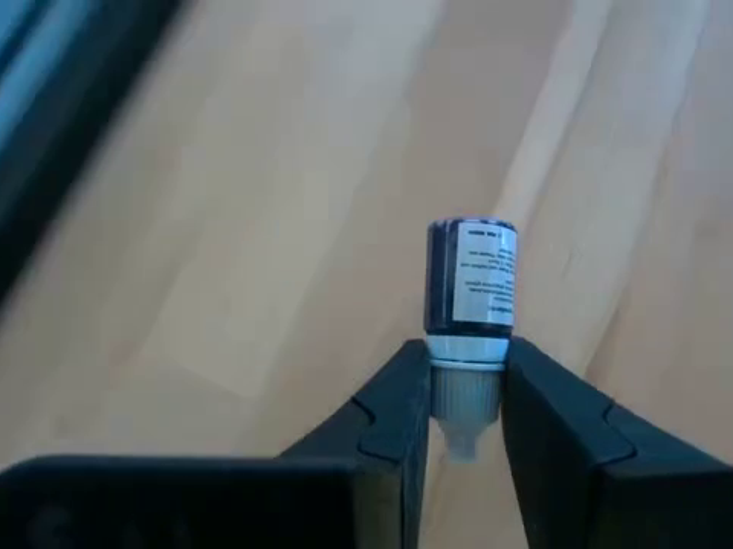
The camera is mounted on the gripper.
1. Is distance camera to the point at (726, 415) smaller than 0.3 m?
yes
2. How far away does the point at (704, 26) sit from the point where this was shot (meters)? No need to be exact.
0.16 m
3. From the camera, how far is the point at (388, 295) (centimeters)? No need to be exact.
16 cm
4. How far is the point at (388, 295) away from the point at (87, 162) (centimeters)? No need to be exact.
12 cm
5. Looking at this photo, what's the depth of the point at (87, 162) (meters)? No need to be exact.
0.19 m
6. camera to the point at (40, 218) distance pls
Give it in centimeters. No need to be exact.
19 cm
